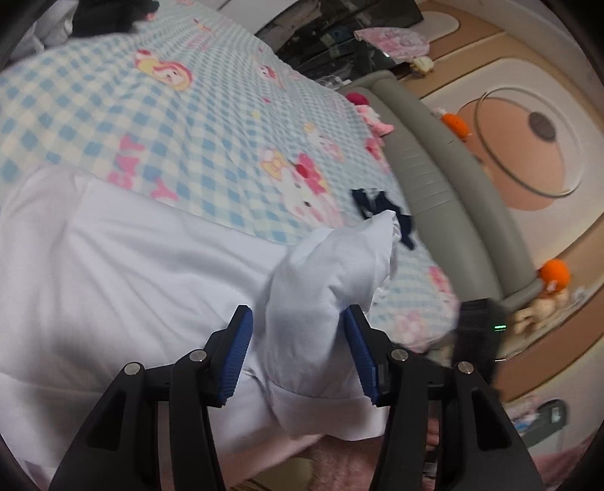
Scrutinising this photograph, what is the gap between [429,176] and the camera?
0.864m

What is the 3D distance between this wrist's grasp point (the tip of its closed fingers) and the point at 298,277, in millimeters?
21

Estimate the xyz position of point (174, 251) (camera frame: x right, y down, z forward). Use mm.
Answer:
(-73, 1, 127)

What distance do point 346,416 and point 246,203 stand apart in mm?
210

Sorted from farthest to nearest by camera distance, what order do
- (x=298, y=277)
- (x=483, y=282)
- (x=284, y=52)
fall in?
(x=284, y=52) → (x=483, y=282) → (x=298, y=277)

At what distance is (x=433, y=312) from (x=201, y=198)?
52.6 centimetres

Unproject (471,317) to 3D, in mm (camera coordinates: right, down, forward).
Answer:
(189, 72, 191)

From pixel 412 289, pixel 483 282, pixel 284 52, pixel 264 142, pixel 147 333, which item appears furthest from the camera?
pixel 284 52

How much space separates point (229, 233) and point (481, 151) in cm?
132.7

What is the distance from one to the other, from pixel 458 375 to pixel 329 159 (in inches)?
23.90

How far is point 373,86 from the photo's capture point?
1185mm

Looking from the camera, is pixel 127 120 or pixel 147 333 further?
pixel 127 120

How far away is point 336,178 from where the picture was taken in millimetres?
533

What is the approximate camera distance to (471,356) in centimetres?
16.0

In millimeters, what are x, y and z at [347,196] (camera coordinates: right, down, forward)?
(119, -125, 516)

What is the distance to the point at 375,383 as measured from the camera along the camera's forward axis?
0.068 m

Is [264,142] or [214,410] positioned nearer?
[214,410]

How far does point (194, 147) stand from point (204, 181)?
46 millimetres

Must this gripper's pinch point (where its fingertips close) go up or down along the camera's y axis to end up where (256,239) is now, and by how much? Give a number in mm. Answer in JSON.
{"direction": "up", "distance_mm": 43}

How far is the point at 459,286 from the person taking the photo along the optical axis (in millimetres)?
720

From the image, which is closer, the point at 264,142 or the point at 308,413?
the point at 308,413

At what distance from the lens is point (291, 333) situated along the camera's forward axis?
0.128 m

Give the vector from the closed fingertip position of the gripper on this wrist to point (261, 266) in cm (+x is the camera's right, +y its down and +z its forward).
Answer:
(-2.5, -2.3, 3.8)

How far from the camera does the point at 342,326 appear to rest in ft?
0.391

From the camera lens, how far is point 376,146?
825 millimetres

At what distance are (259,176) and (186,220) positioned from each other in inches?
6.66

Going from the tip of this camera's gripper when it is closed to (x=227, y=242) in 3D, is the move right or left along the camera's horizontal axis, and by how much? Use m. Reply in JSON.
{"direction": "left", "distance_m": 0.048}
